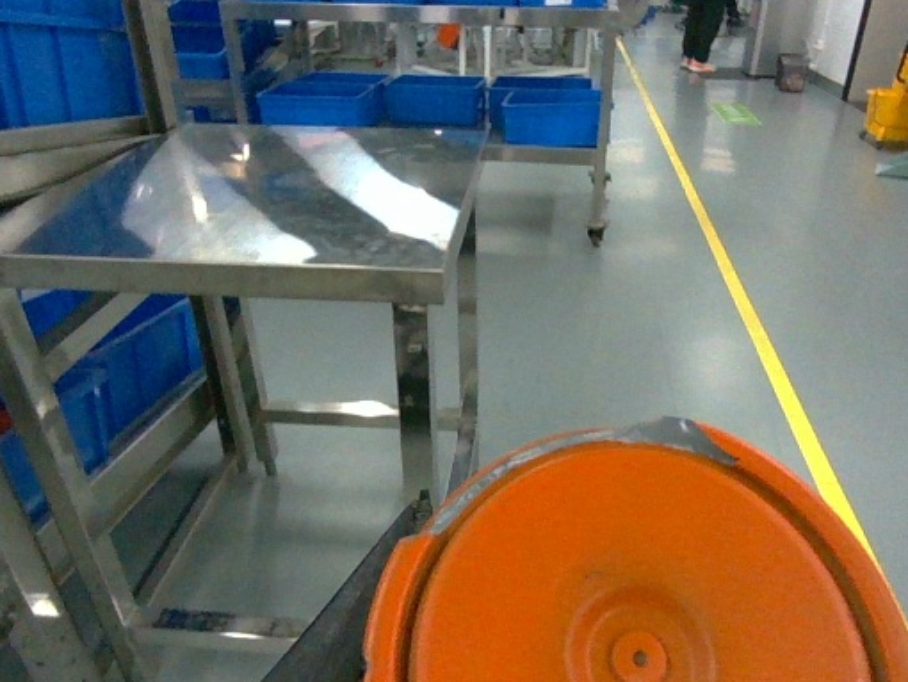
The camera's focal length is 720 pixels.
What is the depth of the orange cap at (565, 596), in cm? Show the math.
Real size: about 4.9 cm
Opposite edges: (376, 596), (892, 596)
Size in pixels = 892 - 376 = 516 px
Distance from the camera = focal length * real size / size in pixels = 720 * 4.9 / 516 = 6.8 cm
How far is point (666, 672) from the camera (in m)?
0.065
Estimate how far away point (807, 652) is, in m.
0.068
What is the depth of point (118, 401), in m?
1.284
